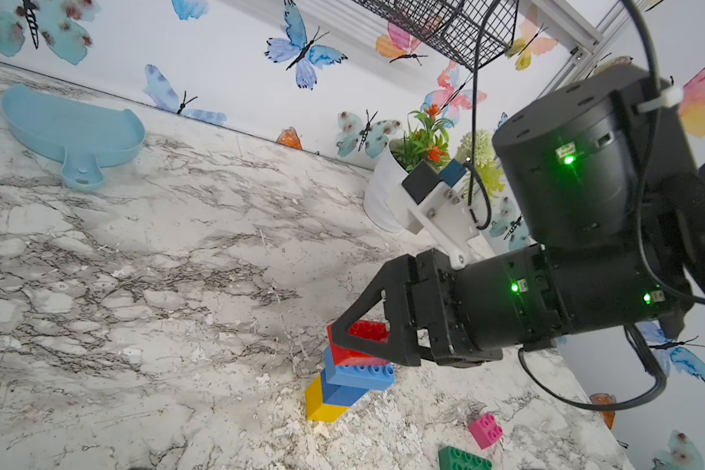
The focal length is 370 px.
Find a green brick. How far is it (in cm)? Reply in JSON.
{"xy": [463, 468], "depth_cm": 42.6}
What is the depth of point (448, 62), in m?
0.736
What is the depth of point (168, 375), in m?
0.351
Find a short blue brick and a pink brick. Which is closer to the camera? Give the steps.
Short blue brick: pixel (358, 377), depth ~ 30.9 cm
Pink brick: pixel (485, 430), depth ~ 47.5 cm
Comparison: 30.9 < 47.5
Answer: short blue brick
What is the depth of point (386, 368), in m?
0.314
